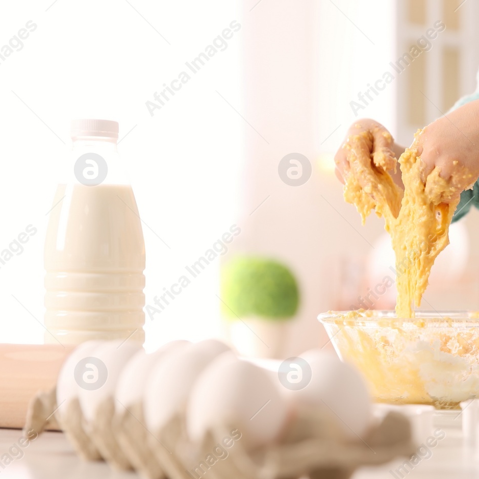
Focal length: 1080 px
> Check whether the width of the sticky yellow dough at <404, 209> is under 20 cm. Return JSON.
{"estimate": true}
> Tell me the width of the white egg at <236, 401> in the real world. (in cm) No need to be exact. Return JSON.
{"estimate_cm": 4}
> Depth reading at the sticky yellow dough at <404, 209>? (in cm) No need to be exact. Return JSON.
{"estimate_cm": 87}
